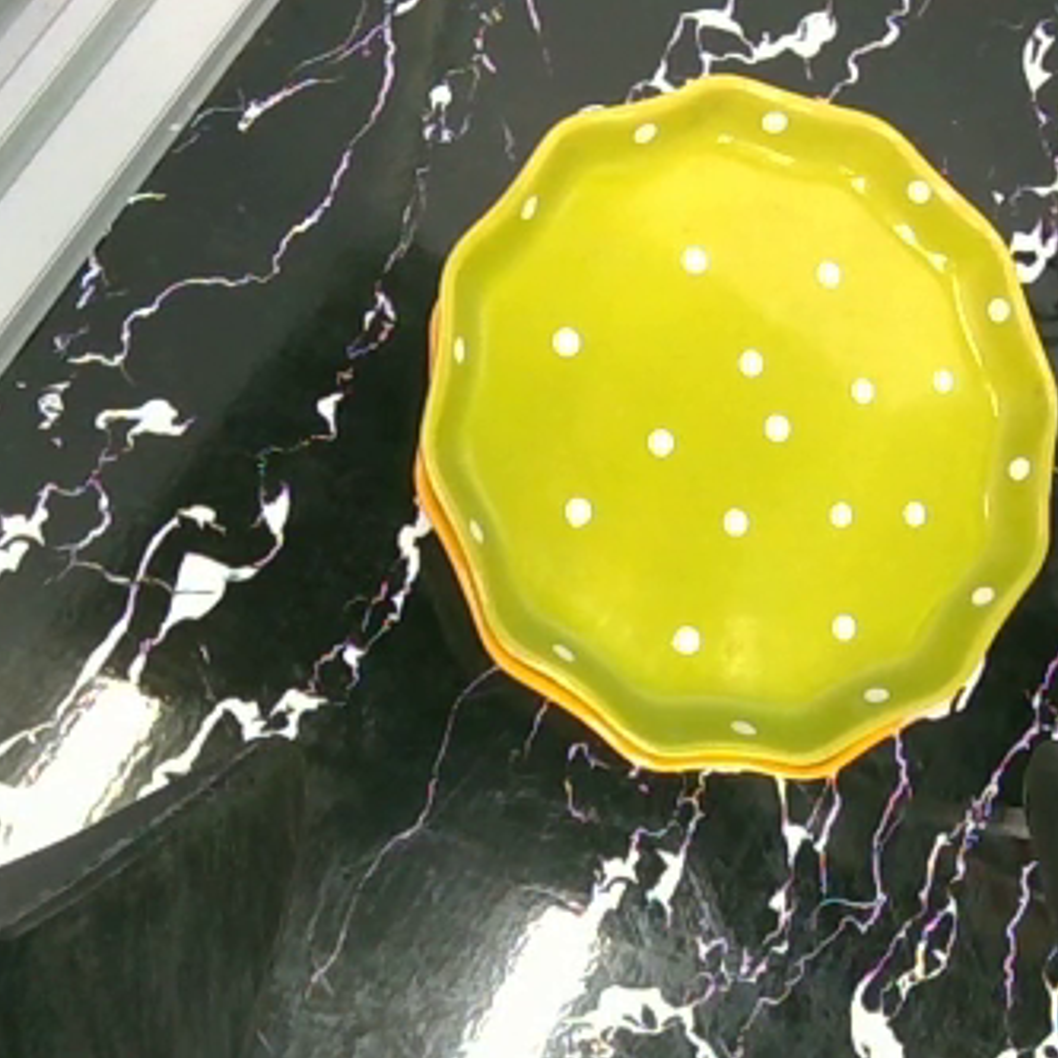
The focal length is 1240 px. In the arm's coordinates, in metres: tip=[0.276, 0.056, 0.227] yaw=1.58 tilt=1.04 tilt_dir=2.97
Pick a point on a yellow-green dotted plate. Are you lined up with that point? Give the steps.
Yellow-green dotted plate: pixel (738, 443)
Spot straight below the gripper: (446, 781)
Gap right in the image: about 0.077 m
Gap up in the image: about 0.100 m
Image right, in the arm's axes = (cos(yaw), sin(yaw)) = (cos(1.58), sin(1.58)) = (-0.009, 1.000)
Image up, in the arm's axes = (-sin(yaw), cos(yaw)) = (-1.000, -0.009)
Move = gap right * image right + gap up * image up = 0.077 * (-0.009, 1.000) + 0.100 * (-1.000, -0.009) = (-0.101, 0.076) m
New position = tip + move = (0.276, 0.056) + (-0.101, 0.076) = (0.175, 0.132) m
Length of the move = sqrt((-0.101)^2 + 0.076^2) = 0.126 m
Lined up (within 0.02 m)? 0.126 >= 0.02, so no
